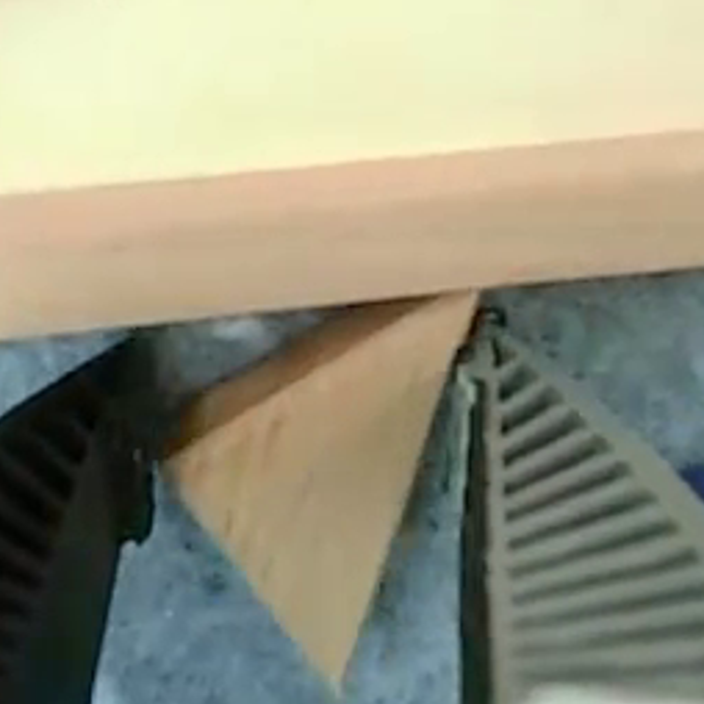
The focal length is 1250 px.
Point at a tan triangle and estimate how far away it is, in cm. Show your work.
Position in the image: (306, 489)
Endpoints: (183, 414), (408, 493)
Apparent size = √((408 − 183)² + (493 − 414)²) = 238 px
Physical size ≈ 2.3 cm
Depth = focal length × physical size / apparent size = 1250 × 2.3 / 238 = 12.1 cm
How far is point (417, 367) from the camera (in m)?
0.113
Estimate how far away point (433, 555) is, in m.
0.133
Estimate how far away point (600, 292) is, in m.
0.121
